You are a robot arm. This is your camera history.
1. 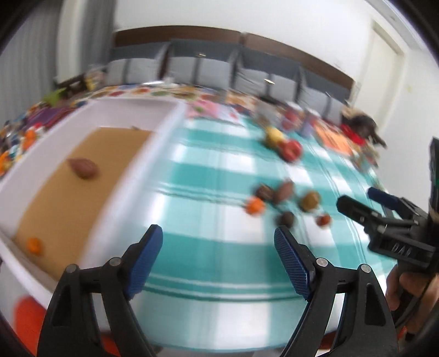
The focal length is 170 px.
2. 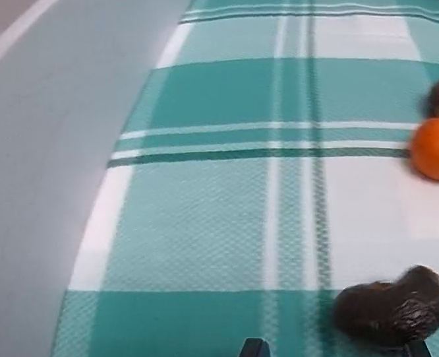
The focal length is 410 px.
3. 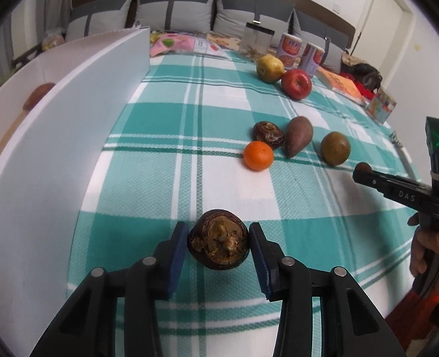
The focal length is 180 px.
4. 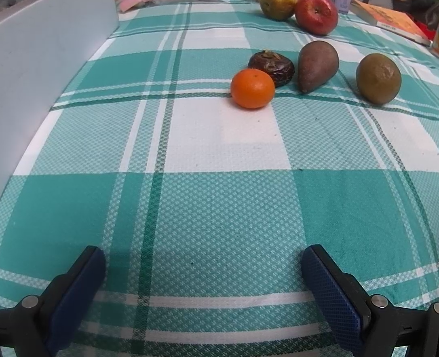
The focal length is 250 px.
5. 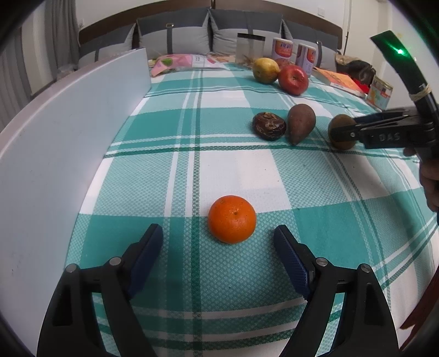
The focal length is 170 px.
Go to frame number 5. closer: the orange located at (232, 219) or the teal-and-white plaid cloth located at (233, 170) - The orange
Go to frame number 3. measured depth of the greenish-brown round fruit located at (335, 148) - 210 millimeters
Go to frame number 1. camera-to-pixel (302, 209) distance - 330 millimeters
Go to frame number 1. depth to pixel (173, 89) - 1073 millimeters
